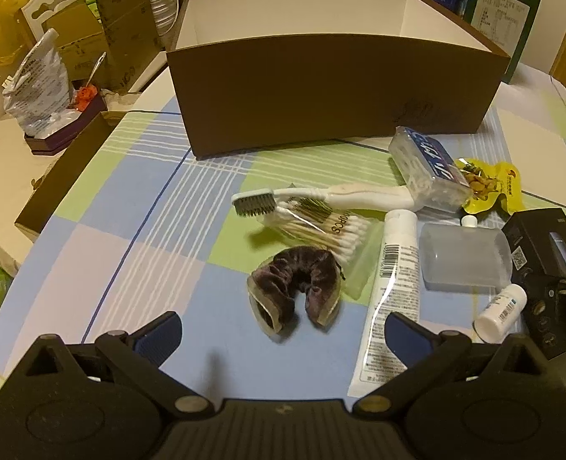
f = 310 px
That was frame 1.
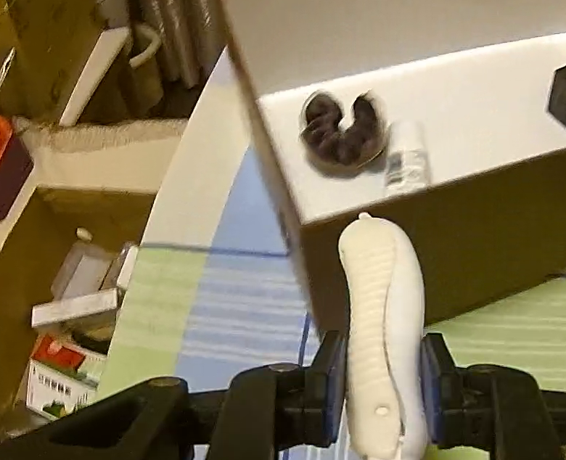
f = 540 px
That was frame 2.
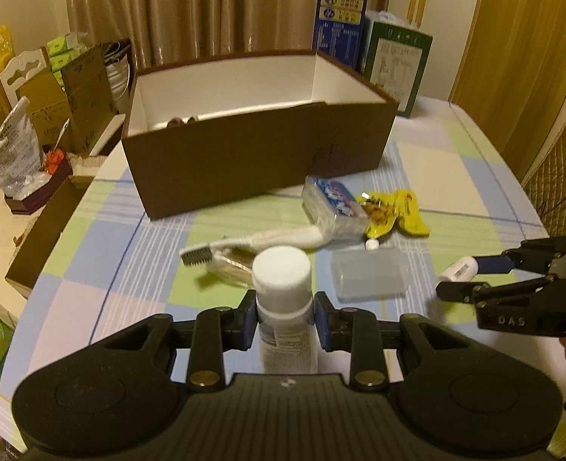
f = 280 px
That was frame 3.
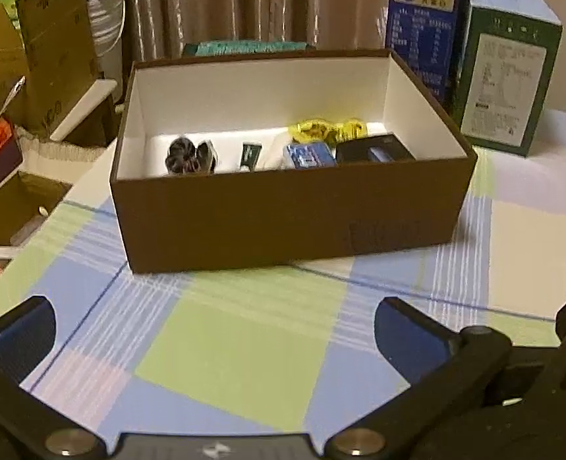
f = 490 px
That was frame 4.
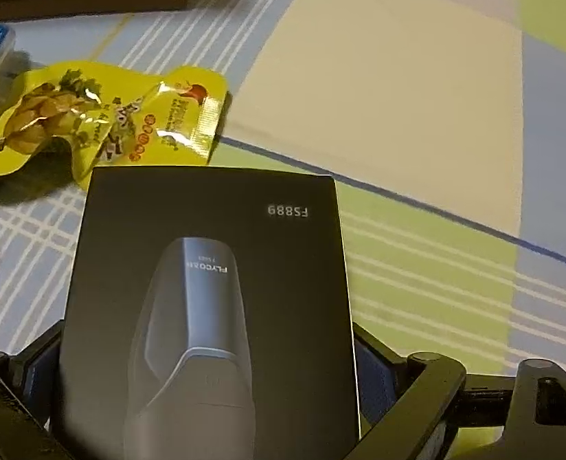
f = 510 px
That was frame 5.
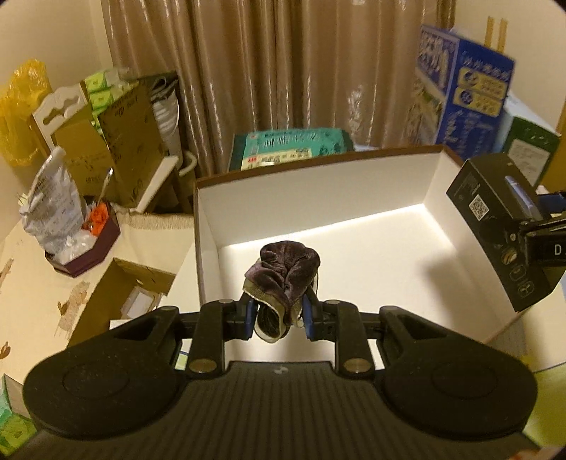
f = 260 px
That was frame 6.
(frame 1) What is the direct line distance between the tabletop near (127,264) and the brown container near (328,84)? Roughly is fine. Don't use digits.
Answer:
twenty-two centimetres
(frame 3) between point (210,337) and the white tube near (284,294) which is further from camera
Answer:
the white tube near (284,294)
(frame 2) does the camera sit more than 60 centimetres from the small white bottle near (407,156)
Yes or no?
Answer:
no
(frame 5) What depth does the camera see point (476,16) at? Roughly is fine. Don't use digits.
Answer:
thirty centimetres
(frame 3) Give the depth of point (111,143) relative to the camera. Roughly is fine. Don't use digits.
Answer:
one hundred seven centimetres
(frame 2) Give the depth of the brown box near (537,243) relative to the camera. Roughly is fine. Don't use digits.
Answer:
twenty-six centimetres
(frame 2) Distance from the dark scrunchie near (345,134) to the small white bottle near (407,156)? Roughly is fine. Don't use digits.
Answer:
four centimetres
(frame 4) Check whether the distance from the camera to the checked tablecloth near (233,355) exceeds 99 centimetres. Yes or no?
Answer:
no
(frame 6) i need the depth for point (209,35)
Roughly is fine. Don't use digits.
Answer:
ninety-nine centimetres
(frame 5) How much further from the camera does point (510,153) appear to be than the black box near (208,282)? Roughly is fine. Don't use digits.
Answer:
twelve centimetres
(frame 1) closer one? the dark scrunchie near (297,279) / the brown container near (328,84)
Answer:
the dark scrunchie
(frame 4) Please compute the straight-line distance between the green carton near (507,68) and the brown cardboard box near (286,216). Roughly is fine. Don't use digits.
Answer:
thirty-six centimetres
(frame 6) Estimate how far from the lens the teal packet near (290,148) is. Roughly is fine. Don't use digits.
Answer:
forty-two centimetres
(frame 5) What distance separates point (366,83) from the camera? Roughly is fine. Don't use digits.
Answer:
twenty-five centimetres
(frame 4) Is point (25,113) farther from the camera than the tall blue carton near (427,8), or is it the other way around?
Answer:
point (25,113)
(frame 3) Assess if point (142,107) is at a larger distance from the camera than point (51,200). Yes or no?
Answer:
no
